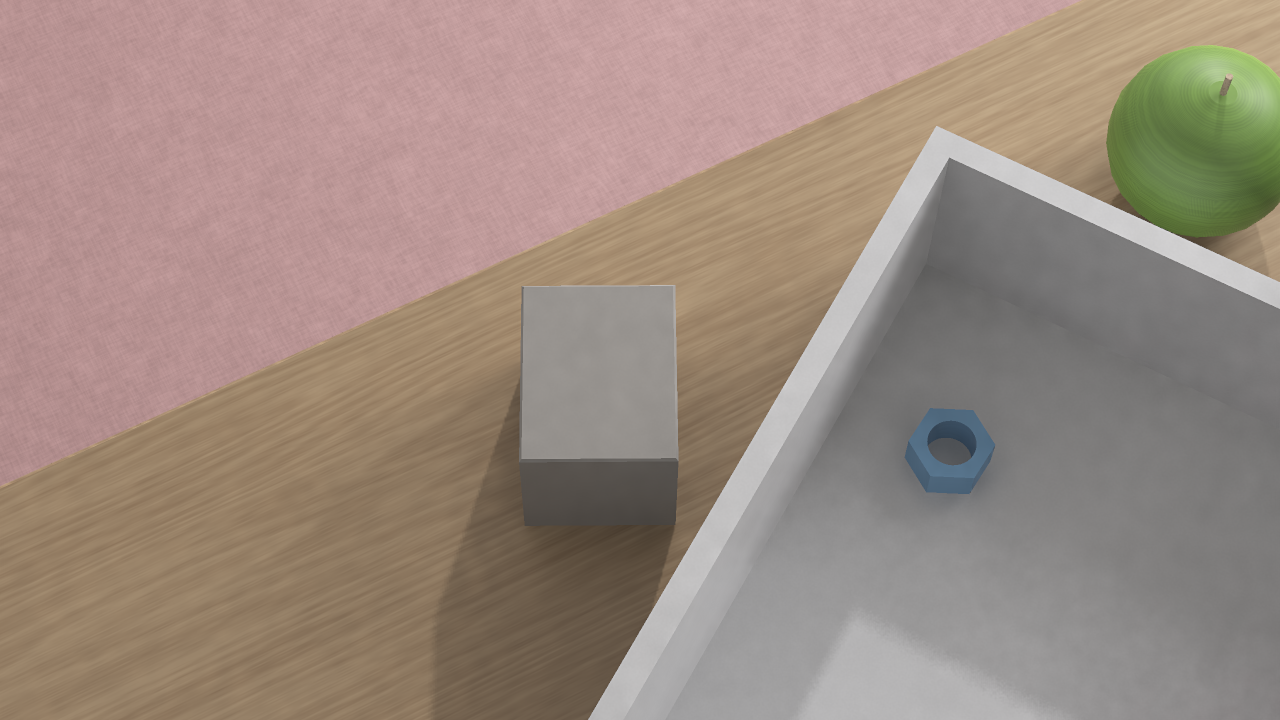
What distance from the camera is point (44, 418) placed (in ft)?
6.264

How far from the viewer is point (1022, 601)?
0.836m

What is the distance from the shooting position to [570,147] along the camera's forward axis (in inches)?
79.67

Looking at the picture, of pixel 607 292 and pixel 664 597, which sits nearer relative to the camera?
pixel 664 597

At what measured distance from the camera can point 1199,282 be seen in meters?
0.817

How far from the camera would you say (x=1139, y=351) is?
0.871 meters

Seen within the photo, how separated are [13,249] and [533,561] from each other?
1232 millimetres

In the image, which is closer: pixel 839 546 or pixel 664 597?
pixel 664 597

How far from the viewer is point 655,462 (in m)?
0.805

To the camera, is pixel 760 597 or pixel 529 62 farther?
pixel 529 62

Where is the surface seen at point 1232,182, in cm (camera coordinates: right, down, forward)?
(20.4, -6.1, 85.7)

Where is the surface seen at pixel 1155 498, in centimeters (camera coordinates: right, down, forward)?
(17.7, 4.7, 85.4)

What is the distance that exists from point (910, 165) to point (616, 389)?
0.555 feet

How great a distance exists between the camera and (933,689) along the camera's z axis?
82.2 centimetres

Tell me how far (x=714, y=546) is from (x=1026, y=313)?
18.1 centimetres

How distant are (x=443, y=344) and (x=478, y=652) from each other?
11.7 centimetres

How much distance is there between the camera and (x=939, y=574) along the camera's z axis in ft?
2.757

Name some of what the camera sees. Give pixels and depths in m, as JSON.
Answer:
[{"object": "box", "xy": [598, 405], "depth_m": 0.813}]
